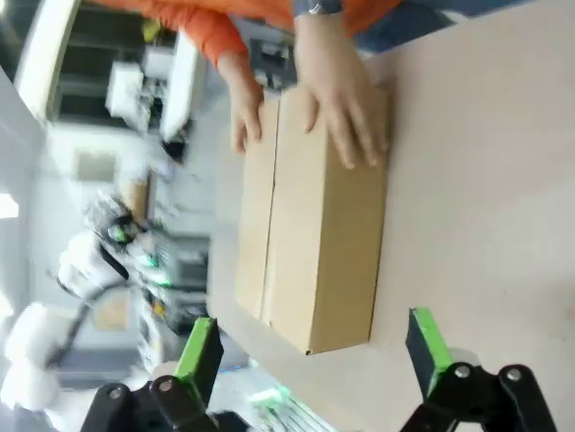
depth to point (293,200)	467 mm
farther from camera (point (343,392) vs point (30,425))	Point (30,425)
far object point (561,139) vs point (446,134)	Point (446,134)
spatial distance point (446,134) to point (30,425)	4287 mm
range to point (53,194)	4366 mm
